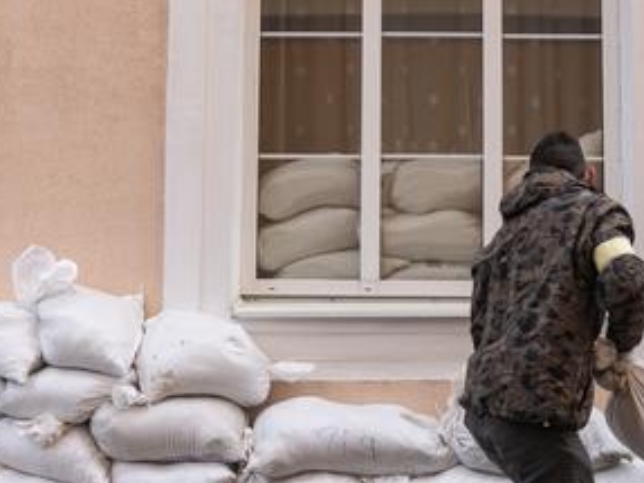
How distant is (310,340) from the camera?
18.5ft

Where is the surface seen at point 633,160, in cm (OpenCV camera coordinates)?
(126, -33, 556)

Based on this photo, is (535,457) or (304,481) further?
(304,481)

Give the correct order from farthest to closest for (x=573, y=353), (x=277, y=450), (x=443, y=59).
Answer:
(x=443, y=59), (x=277, y=450), (x=573, y=353)

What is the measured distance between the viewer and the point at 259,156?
5.89 meters

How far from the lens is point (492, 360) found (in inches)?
159

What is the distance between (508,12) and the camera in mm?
5892

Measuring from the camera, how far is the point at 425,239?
580 centimetres

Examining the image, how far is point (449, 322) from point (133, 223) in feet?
4.40

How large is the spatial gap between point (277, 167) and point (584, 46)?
141cm

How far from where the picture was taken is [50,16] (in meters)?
5.73

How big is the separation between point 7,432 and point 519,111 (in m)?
2.45

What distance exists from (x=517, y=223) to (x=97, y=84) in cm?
224

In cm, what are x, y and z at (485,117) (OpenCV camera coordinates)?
(69, -52, 582)

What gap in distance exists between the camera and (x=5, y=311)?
17.1 feet

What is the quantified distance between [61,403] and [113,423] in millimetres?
199

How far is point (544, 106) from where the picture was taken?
586 cm

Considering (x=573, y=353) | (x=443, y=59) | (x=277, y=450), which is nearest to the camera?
(x=573, y=353)

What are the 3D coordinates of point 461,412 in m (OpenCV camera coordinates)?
(0.50, 0.61, 4.99)

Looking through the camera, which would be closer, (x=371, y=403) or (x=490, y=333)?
(x=490, y=333)

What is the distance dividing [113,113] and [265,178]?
690 mm

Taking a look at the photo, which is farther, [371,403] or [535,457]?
[371,403]

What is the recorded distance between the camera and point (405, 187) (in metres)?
5.85
